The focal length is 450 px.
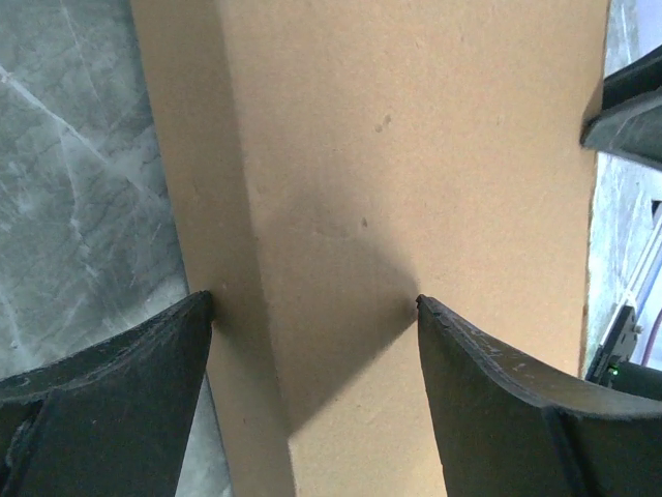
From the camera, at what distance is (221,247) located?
0.408ft

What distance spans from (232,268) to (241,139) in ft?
0.123

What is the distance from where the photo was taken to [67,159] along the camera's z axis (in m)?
0.139

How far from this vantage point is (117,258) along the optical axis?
0.152m

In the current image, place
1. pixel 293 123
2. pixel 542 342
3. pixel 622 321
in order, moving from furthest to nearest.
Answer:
pixel 622 321 → pixel 542 342 → pixel 293 123

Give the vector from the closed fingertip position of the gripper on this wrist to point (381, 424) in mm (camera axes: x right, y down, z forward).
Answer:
(22, 41, 1)

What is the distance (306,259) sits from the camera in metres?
0.120

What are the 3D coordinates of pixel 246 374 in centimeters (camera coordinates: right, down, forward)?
(-2.6, 3.8, 13.6)

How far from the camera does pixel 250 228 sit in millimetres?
110

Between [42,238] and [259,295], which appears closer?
[259,295]

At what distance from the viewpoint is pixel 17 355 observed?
13.6cm

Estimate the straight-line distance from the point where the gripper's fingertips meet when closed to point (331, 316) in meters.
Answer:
0.021

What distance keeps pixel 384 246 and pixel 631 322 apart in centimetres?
55.1

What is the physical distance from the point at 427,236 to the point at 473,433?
0.070 metres

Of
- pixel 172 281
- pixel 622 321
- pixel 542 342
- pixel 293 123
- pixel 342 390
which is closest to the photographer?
pixel 293 123

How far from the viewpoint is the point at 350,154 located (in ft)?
0.399

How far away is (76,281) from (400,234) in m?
0.106

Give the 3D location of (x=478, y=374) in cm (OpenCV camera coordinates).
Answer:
(2.9, 2.5, 8.9)

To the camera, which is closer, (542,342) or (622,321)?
(542,342)

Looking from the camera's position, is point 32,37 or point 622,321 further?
point 622,321

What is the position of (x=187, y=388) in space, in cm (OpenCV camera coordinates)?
(-4.0, 3.9, 12.5)

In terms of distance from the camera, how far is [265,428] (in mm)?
137

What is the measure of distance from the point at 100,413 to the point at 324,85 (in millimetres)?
88

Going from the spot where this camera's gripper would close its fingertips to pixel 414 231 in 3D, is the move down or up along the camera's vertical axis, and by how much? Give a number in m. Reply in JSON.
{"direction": "up", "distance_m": 0.024}

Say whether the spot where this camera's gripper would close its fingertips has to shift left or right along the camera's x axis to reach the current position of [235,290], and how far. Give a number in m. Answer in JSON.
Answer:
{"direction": "left", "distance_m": 0.022}

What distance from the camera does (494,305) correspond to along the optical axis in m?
0.184

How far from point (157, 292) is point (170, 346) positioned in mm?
57
